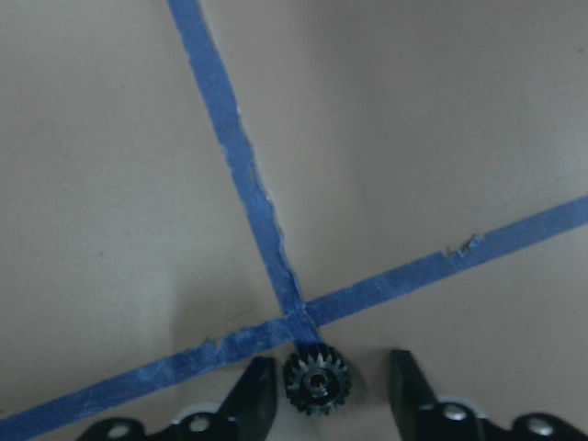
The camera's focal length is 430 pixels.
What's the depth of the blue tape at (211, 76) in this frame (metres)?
0.136 metres.
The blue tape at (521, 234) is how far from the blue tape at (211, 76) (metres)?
0.120 metres.
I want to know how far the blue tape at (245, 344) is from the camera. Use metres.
0.147 metres.
